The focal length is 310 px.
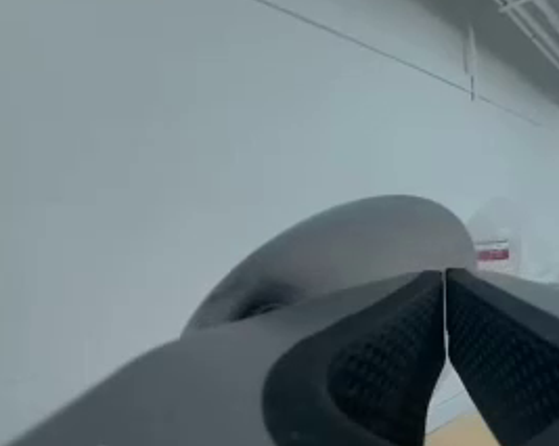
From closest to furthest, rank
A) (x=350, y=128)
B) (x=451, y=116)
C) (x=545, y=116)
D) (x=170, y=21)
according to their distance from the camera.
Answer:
1. (x=170, y=21)
2. (x=350, y=128)
3. (x=451, y=116)
4. (x=545, y=116)

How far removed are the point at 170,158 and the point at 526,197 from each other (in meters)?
2.347

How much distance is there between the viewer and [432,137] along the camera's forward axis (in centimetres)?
151.0

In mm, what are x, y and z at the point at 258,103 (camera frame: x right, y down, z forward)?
(-93, -412, 1139)

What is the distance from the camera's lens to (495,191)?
1759mm

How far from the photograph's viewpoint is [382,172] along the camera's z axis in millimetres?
1365

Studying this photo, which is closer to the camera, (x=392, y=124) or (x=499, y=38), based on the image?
(x=392, y=124)

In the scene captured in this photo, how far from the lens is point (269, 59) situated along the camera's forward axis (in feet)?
3.753

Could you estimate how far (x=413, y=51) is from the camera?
1463mm

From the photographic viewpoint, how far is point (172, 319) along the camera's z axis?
1050 mm

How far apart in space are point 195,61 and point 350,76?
65.8 centimetres

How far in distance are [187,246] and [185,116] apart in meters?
0.393

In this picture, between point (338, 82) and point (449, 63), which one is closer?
point (338, 82)

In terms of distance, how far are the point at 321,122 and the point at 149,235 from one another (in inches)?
28.31

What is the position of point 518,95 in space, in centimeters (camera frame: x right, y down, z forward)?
(198.4, -100.5, 201.3)

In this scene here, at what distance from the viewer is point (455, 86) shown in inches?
63.93

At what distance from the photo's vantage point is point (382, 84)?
4.503ft

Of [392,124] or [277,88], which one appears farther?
[392,124]

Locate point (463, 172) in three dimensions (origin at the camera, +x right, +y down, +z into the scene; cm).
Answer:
(103.4, -24.1, 161.8)

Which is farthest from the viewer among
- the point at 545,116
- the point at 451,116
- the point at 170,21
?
the point at 545,116

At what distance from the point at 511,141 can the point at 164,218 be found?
7.493 ft

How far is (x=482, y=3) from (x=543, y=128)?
4.654 feet

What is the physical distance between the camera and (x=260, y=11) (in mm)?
1118
